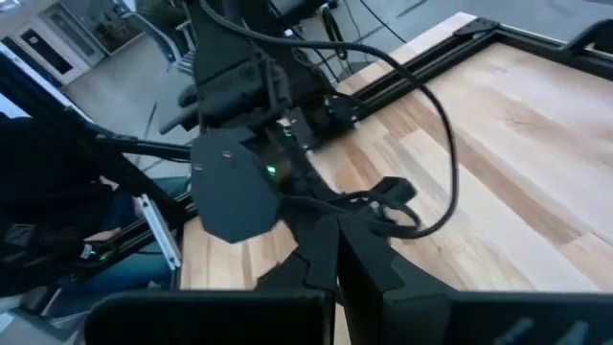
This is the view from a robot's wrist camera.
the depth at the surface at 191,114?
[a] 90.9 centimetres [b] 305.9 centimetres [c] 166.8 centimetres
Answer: a
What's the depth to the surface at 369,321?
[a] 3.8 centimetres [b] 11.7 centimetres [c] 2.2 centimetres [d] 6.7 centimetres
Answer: d
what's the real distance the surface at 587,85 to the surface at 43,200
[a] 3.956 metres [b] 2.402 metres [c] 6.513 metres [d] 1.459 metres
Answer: d
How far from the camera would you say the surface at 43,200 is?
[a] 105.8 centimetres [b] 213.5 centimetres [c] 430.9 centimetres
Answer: a
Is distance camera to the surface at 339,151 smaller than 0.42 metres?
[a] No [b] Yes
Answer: a
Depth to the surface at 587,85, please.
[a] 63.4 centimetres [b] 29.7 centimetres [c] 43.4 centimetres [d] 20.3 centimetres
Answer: c
